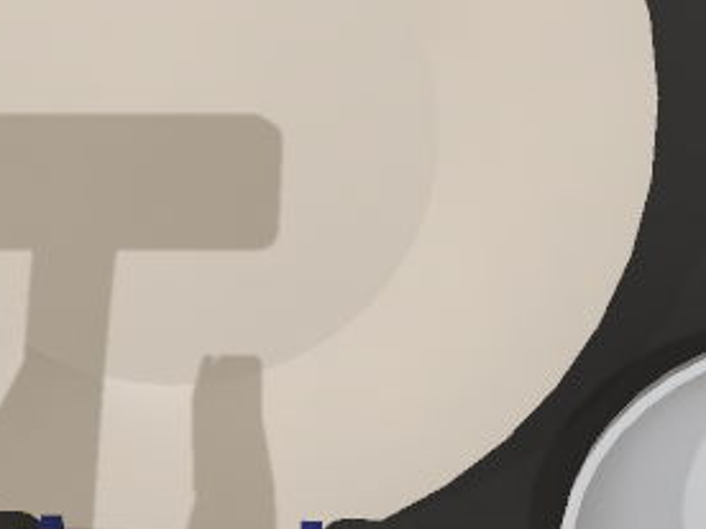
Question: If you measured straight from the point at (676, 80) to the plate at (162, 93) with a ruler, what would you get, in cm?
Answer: The distance separating the point at (676, 80) and the plate at (162, 93) is roughly 11.3 cm.

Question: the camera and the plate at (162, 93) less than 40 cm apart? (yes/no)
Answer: yes

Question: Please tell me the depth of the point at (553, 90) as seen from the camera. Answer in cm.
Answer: The depth of the point at (553, 90) is 26.3 cm.

